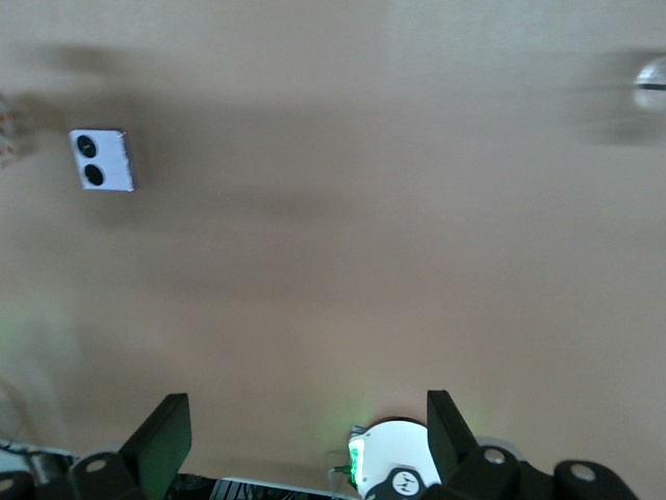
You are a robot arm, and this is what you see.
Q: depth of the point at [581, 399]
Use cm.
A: The point at [581, 399] sits about 63 cm away.
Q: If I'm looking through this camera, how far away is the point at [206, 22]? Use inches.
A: Somewhere near 19 in.
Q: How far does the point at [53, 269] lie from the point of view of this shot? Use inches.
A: 27 in.
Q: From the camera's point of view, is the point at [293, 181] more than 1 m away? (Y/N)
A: N.
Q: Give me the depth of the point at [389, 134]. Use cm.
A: About 50 cm.
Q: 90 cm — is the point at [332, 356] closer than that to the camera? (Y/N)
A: Y.
